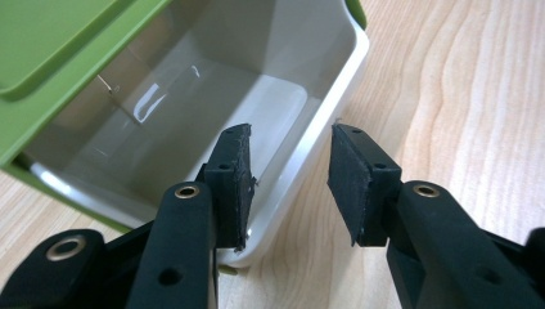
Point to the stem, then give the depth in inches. Stem not found
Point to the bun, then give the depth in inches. Not found
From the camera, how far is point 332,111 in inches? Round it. 4
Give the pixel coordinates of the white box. 193,110
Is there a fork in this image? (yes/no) No
